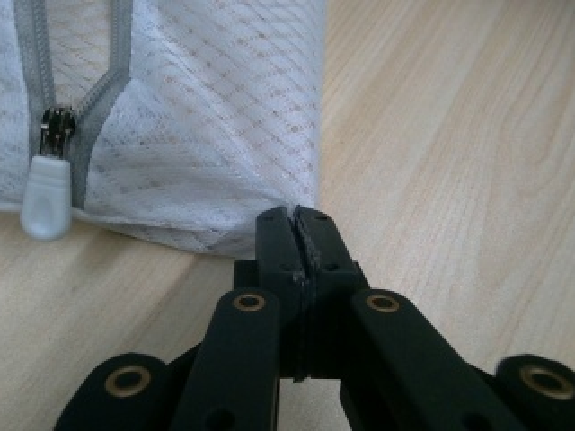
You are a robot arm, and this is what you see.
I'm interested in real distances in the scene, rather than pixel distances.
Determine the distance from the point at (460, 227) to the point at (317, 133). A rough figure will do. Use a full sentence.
Measured in 3D, the distance from the point at (460, 227) to the point at (317, 133) is 6 cm.
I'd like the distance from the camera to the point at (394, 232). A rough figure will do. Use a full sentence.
The estimated depth of the point at (394, 232) from the camera is 13 cm.
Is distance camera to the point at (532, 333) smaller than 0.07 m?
No
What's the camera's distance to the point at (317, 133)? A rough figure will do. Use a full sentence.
Looking through the camera, the point at (317, 133) is about 12 cm away.
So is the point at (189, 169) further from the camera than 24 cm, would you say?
No
